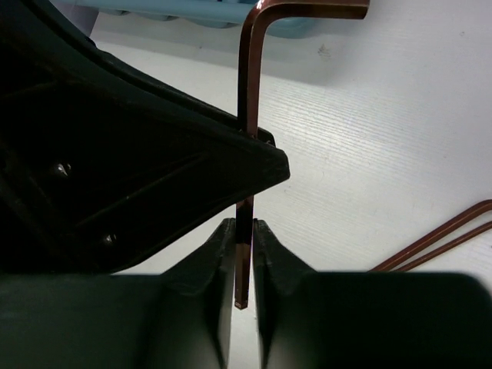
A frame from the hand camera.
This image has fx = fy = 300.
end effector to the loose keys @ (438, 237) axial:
6.6 cm
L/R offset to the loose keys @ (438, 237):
Right by 18.4 cm
